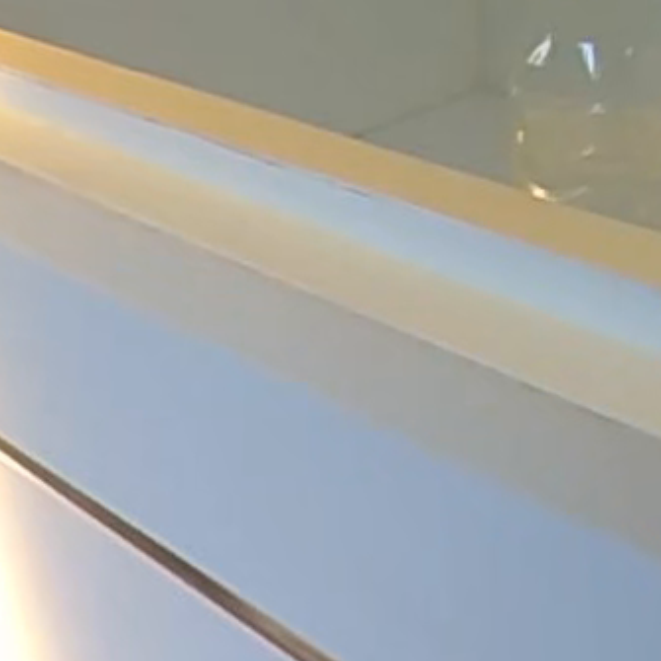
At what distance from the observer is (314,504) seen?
411 millimetres

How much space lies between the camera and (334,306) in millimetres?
260

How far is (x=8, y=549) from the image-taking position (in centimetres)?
62.7

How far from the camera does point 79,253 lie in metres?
0.332

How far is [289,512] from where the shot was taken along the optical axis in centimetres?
42.0

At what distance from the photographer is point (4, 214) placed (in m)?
0.353
